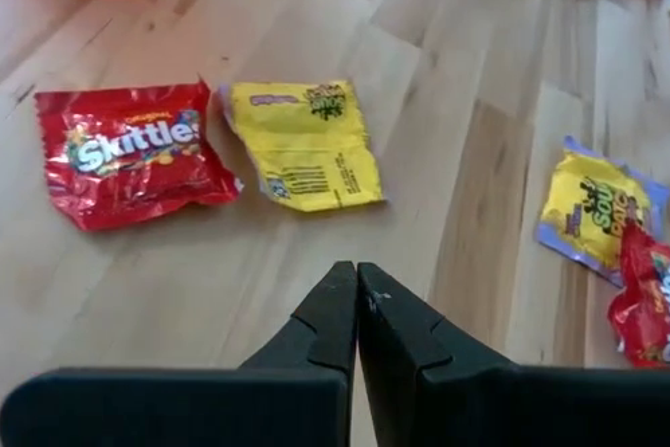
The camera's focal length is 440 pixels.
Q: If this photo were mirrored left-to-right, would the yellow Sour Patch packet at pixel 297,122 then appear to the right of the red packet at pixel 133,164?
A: No.
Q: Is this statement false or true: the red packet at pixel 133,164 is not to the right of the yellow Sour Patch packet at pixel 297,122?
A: True.
